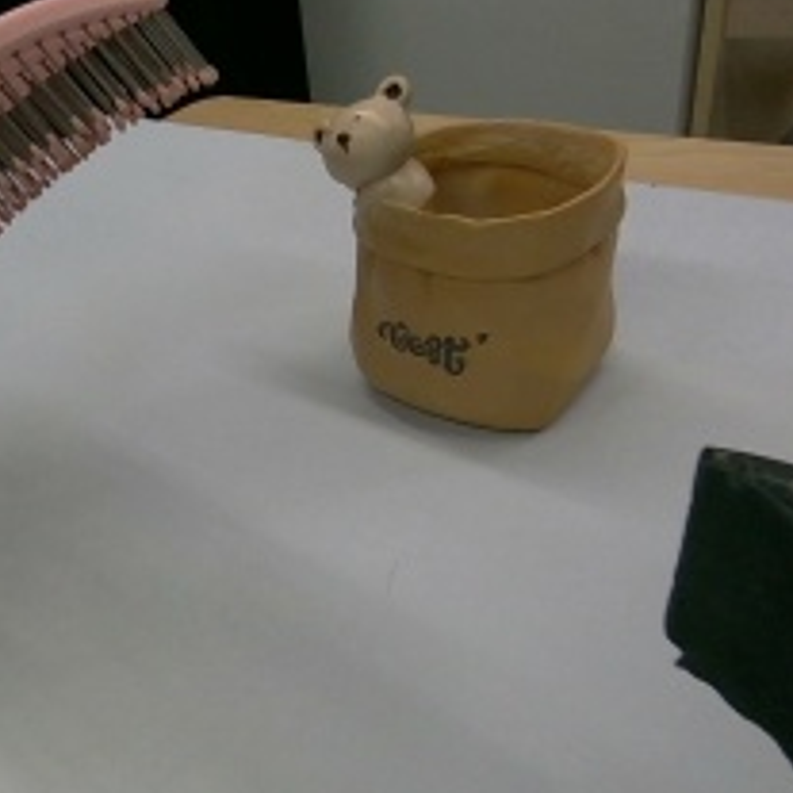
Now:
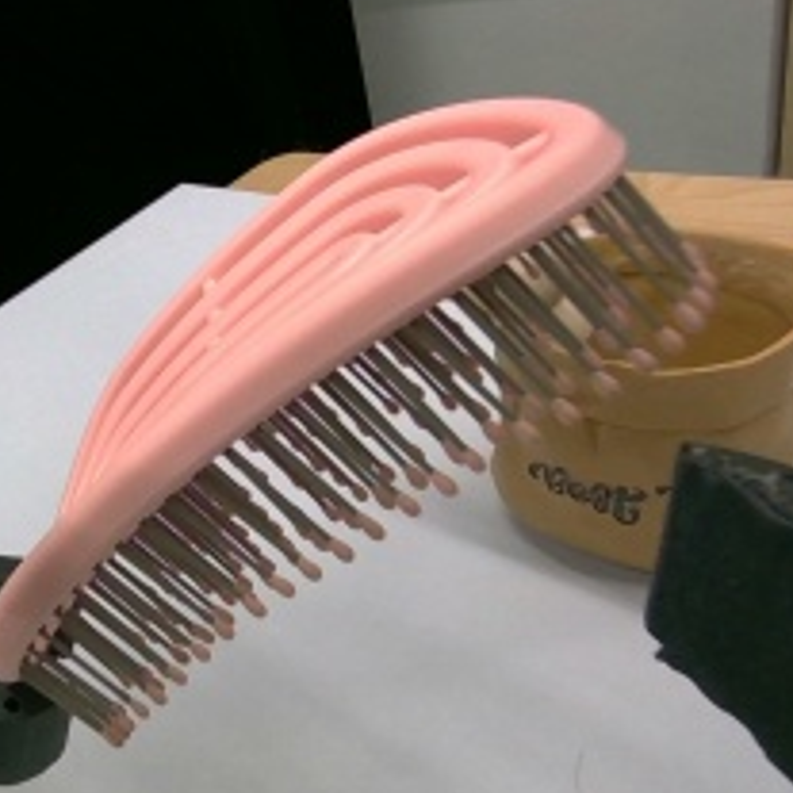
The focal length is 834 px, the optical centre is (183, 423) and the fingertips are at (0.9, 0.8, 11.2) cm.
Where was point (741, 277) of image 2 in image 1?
[565, 164]
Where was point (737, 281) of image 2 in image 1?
[563, 167]
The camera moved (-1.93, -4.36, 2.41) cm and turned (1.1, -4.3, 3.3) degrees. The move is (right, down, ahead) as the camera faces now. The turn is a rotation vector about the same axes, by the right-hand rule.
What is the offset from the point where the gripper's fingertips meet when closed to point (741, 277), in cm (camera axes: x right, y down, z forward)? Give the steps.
Same point in image 1: (565, 164)
Lens distortion: small
Corrected for the turn = (565, 164) rotated by (-1.1, 4.3, -3.3) degrees = (625, 148)
Shift in y = 148 - 277 = -129 px
Pixels from centre = 148 - 423 = -275 px
Depth = (focal length * move down - pixels from centre * move ahead) / shift = (834 * (-4.36) - (-275) * 2.41) / (-129) = (-3636.24 - (-662.75)) / (-129) = -2973.49 / (-129) = 23.1 cm
Right of the camera ≈ 15.6 cm
Down from the camera ≈ -4.1 cm
From the fingertips = (right, down, depth) - fingertips = (15.6, -4.1, 23.1) - (0.9, 0.8, 11.2) = (14.7, -4.9, 11.9) cm
Would the fingertips close on that exact spot? no
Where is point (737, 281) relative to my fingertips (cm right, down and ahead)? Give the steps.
Same point in image 1: (563, 167)
Lens distortion: small
Corrected for the turn = (563, 167) rotated by (-1.1, 4.3, -3.3) degrees = (623, 151)
Shift in y = 151 - 281 = -130 px
Pixels from centre = 151 - 423 = -272 px
Depth = (focal length * move down - pixels from centre * move ahead) / shift = (834 * (-4.36) - (-272) * 2.41) / (-130) = (-3636.24 - (-655.52)) / (-130) = -2980.72 / (-130) = 22.9 cm
Right of the camera ≈ 15.4 cm
Down from the camera ≈ -3.9 cm
From the fingertips = (right, down, depth) - fingertips = (15.4, -3.9, 22.9) - (0.9, 0.8, 11.2) = (14.5, -4.7, 11.7) cm
Would the fingertips close on that exact spot? no
